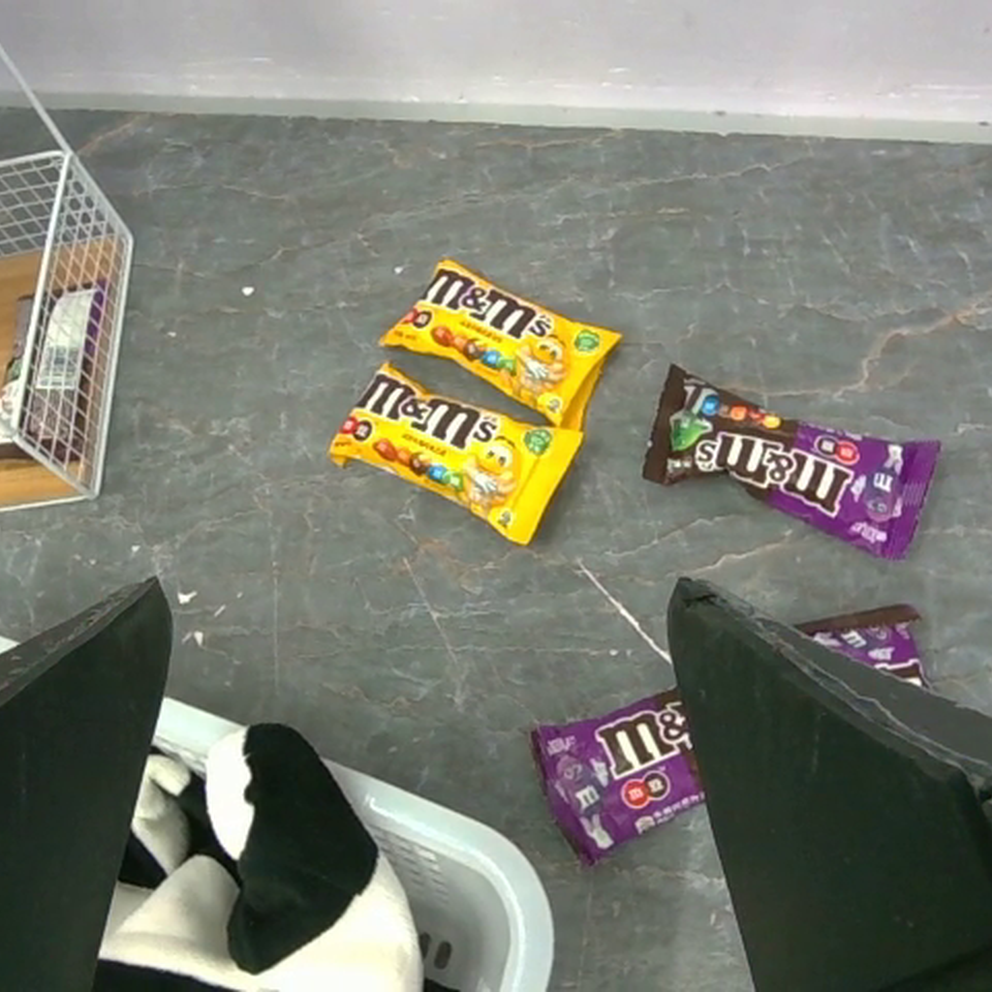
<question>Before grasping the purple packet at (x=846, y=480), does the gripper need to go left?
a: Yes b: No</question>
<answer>b</answer>
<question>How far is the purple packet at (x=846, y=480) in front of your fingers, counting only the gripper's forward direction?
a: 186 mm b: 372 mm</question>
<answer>a</answer>
